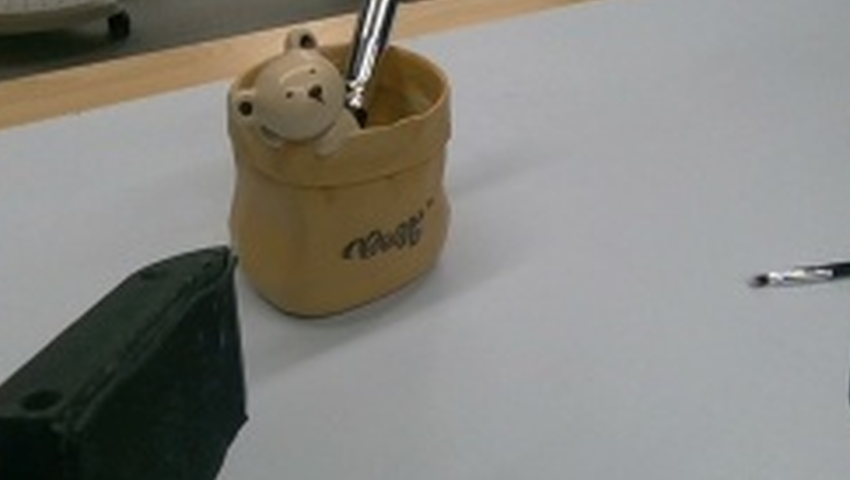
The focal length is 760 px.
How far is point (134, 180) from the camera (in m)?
0.349
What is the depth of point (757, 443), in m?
0.255
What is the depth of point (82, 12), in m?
1.699
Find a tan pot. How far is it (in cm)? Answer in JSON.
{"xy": [337, 215], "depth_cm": 26.0}
